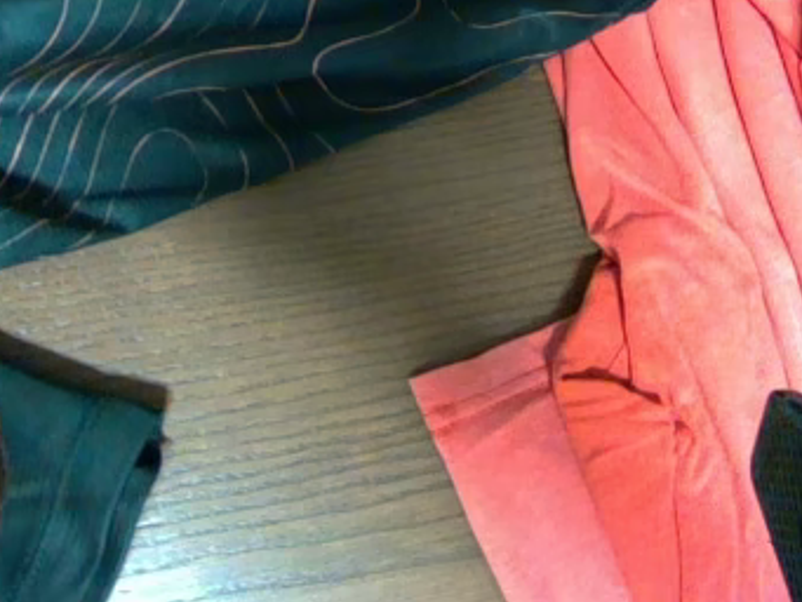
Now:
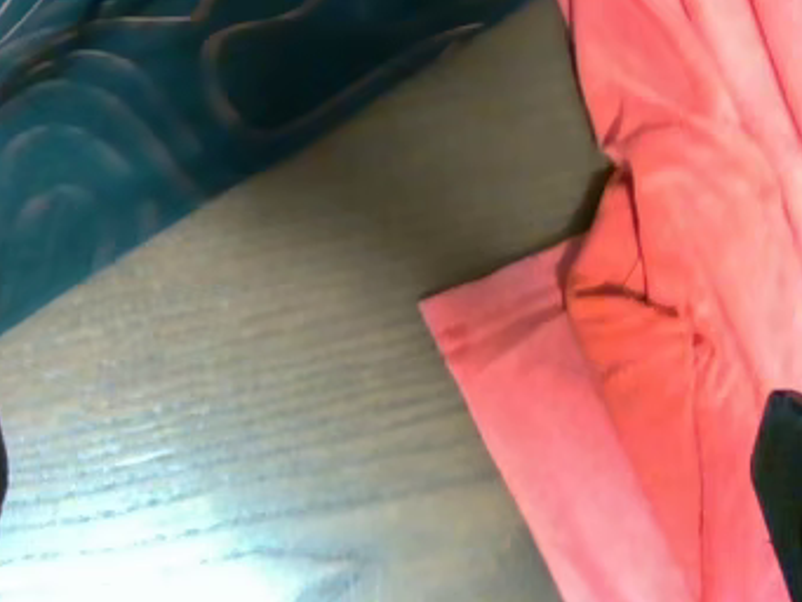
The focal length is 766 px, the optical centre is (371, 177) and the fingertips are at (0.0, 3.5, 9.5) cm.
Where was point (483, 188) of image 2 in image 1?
[474, 267]
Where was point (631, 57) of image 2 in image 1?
[621, 147]
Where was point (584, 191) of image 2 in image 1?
[572, 276]
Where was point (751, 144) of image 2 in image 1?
[733, 236]
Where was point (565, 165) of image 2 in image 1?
[554, 249]
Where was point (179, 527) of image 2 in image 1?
[165, 598]
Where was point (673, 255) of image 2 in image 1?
[657, 341]
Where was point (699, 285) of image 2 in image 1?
[682, 373]
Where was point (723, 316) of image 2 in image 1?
[704, 404]
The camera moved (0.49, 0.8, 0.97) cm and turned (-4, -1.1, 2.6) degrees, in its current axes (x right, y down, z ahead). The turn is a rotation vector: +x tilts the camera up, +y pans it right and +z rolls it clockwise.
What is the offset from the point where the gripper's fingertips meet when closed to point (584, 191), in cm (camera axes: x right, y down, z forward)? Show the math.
In image 1: (572, 276)
Lens distortion: small
Corrected for the turn = (572, 276) rotated by (4, 1.1, -2.6) degrees = (590, 213)
Shift in y = 213 - 191 = 22 px
Pixels from centre = 213 - 177 = 36 px
Depth = (focal length * move down - pixels from centre * move ahead) / shift = (766 * 0.8 - 36 * 0.97) / 22 = (612.8 - 34.92) / 22 = 577.88 / 22 = 26.3 cm
Right of the camera = (x - centre x) * depth / focal length = (584 - 371) * 26.3 / 766 = 7.3 cm
Down from the camera = (y - centre y) * depth / focal length = (191 - 177) * 26.3 / 766 = 0.5 cm
From the fingertips = (right, down, depth) - fingertips = (7.3, 0.5, 26.3) - (0.0, 3.5, 9.5) = (7.3, -3.0, 16.8) cm
Would closing now pinch that exact spot? no
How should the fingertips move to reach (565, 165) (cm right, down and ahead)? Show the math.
In image 1: (554, 249)
Lens distortion: small
Corrected for the turn = (554, 249) rotated by (4, 1.1, -2.6) degrees = (571, 187)
Shift in y = 187 - 165 = 22 px
Pixels from centre = 187 - 177 = 10 px
Depth = (focal length * move down - pixels from centre * move ahead) / shift = (766 * 0.8 - 10 * 0.97) / 22 = (612.8 - 9.7) / 22 = 603.1 / 22 = 27.4 cm
Right of the camera = (x - centre x) * depth / focal length = (565 - 371) * 27.4 / 766 = 6.9 cm
Down from the camera = (y - centre y) * depth / focal length = (165 - 177) * 27.4 / 766 = -0.4 cm
From the fingertips = (right, down, depth) - fingertips = (6.9, -0.4, 27.4) - (0.0, 3.5, 9.5) = (6.9, -3.9, 17.9) cm
Would closing now pinch that exact spot? no
